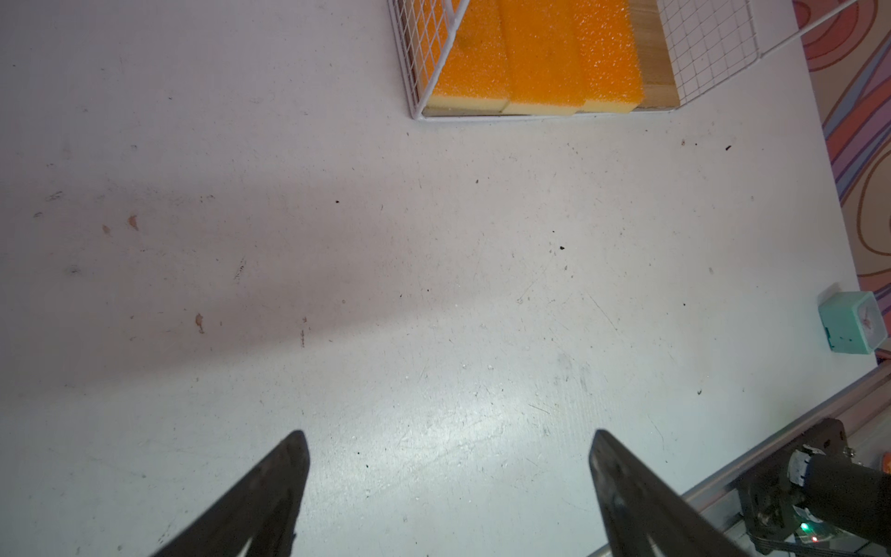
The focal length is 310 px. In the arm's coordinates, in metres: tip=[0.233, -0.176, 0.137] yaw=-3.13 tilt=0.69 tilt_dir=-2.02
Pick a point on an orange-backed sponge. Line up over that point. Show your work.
Orange-backed sponge: pixel (536, 22)
Where the gripper would land: (380, 380)
Gap right in the picture ≈ 0.109 m
Gap up in the picture ≈ 0.259 m
Picture right, in the arm's axes = (cos(yaw), sin(yaw)) = (cos(-3.13), sin(-3.13)) = (-1.000, -0.012)
Picture up, in the arm's axes = (-sin(yaw), cos(yaw)) = (0.012, -1.000)
Move = gap right × picture right + gap up × picture up = 0.109 × (-1.000, -0.012) + 0.259 × (0.012, -1.000) = (-0.106, -0.260) m
Target = tip + move = (0.233, -0.176) + (-0.106, -0.260) = (0.127, -0.436) m
Length of the move = √((-0.106)² + (-0.260)²) = 0.281 m
Lined up before the move (within 0.02 m)? 0.281 ≥ 0.02, so no
